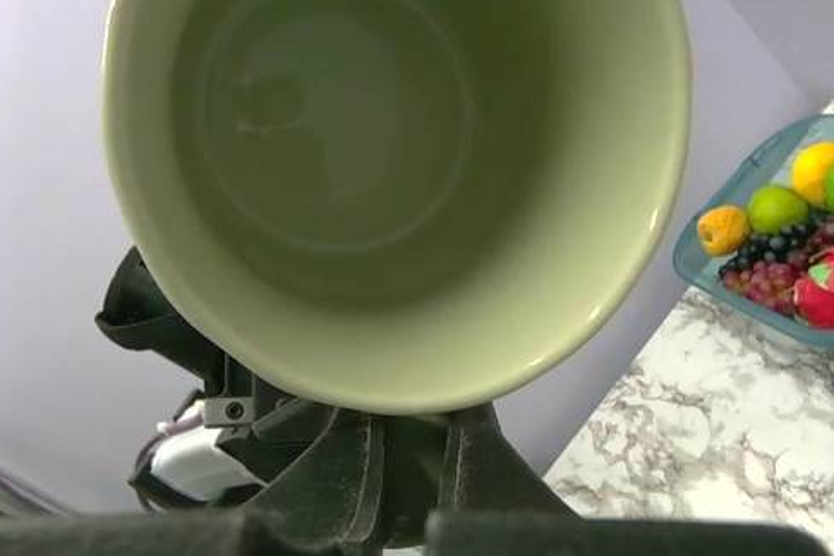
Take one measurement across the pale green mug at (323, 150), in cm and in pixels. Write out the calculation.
Physical size ≈ 8.3 cm
Edges: (107, 150), (685, 150)
Size in the image = 685 − 107 = 578 px
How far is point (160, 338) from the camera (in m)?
0.304
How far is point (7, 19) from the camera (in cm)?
70.9
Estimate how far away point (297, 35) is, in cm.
14.2
